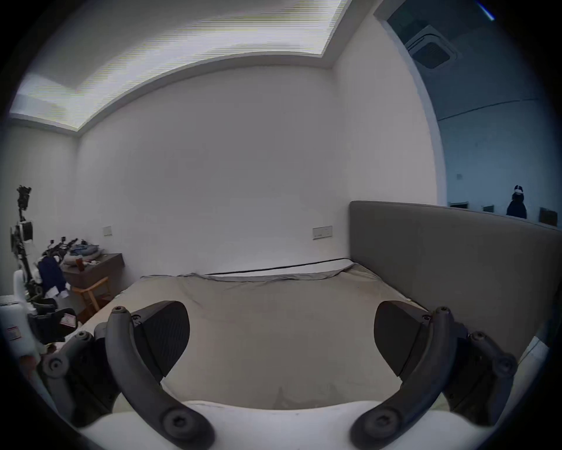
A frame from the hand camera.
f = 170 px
Work out how far pixel <421, 170> is from pixel <356, 279>. Give it in centimeters. Digits only. 78.6
How far away does pixel <260, 293> sit from the point where this was shot (centimeters)? Digits only. 98.2
Say how far pixel <260, 293> is from pixel <283, 141>. Give it in centimeters. Digits only. 111.3
distance camera pixel <421, 170>
Give it in centimeters. Digits only. 63.9
distance from pixel <353, 172> to pixel <194, 167> (centimeters)? Digits only. 131.3
Is pixel <356, 279> less than 300 cm from the camera? Yes
